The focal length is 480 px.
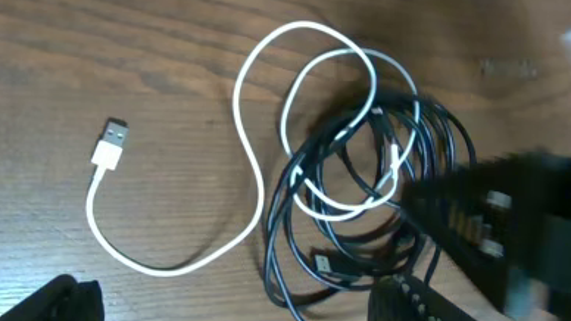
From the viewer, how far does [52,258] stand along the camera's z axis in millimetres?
262

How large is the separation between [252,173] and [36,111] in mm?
142

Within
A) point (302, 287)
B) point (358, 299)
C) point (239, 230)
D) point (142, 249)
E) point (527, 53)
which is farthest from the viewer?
point (527, 53)

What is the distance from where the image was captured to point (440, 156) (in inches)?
16.12

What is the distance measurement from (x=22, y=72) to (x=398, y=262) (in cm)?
30.6

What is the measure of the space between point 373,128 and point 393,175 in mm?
39

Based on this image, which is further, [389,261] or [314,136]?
[389,261]

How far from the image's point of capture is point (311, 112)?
13.73 inches

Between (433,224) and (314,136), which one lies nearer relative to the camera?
(433,224)

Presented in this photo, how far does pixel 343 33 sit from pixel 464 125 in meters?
0.15

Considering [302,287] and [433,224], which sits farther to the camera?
[302,287]

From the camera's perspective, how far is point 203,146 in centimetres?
30.6

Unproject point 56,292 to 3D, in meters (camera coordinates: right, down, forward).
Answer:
(-0.041, 0.024, 0.083)

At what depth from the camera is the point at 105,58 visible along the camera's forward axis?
10.60 inches

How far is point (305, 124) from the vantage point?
346mm

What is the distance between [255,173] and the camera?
1.069 ft

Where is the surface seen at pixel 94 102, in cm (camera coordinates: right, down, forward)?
(-11.1, -3.4, 26.8)

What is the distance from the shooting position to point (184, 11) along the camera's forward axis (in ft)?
0.96

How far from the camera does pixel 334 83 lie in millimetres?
358

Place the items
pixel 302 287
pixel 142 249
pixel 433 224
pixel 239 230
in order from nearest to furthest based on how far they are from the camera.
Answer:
pixel 433 224, pixel 142 249, pixel 239 230, pixel 302 287

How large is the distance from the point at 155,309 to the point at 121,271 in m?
0.03

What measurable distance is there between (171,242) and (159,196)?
30 millimetres

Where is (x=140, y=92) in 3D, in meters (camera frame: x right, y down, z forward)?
(-0.088, -0.042, 0.282)
